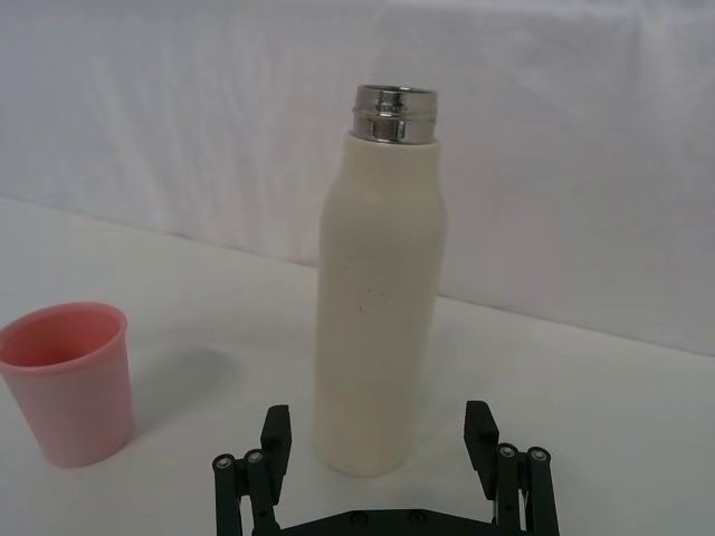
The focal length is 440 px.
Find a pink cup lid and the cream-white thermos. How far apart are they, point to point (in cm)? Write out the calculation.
Pink cup lid: at (70, 381), depth: about 23.6 cm
Cream-white thermos: at (377, 314), depth: about 22.3 cm
Gap across the image: about 16.9 cm
Depth gap = 23.6 - 22.3 = 1.3 cm
Total distance = sqrt(gap across the image^2 + depth gap^2) = sqrt(16.9^2 + 1.3^2) = 16.9 cm
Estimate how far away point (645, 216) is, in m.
0.390
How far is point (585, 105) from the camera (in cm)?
36.8
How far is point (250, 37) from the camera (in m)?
0.437
